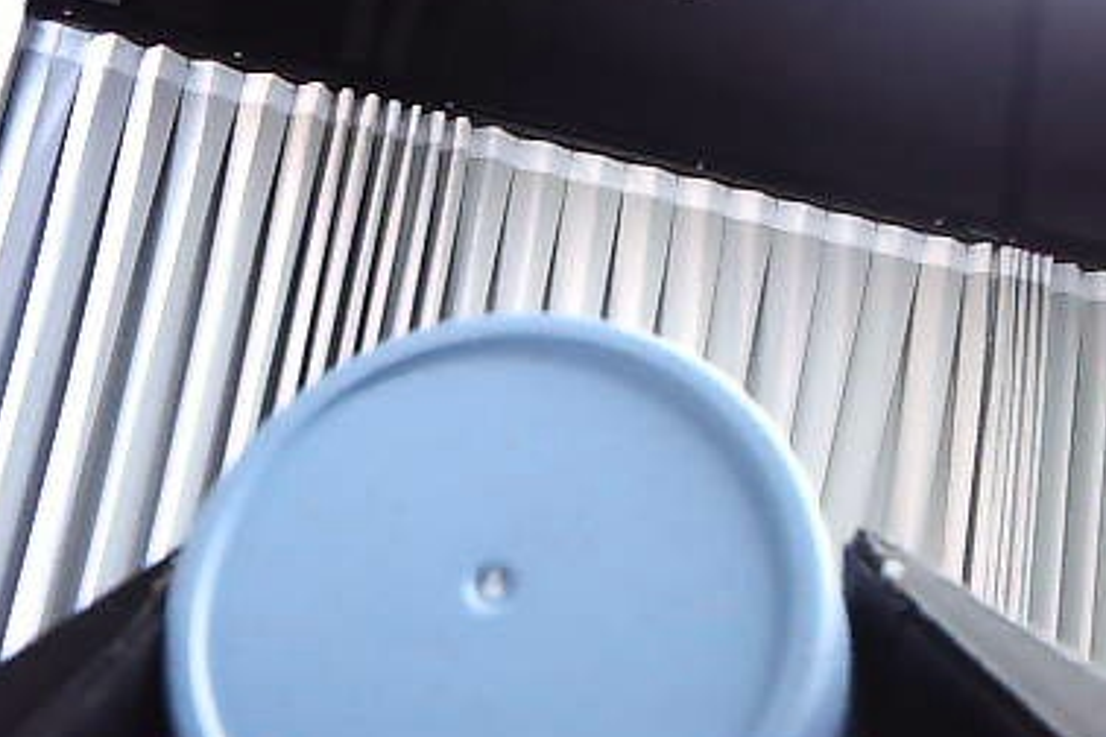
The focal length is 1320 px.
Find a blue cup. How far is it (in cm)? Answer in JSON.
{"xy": [510, 644], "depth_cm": 10.1}
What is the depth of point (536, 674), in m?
0.099
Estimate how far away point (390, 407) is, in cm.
11.6
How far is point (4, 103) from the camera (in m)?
3.102
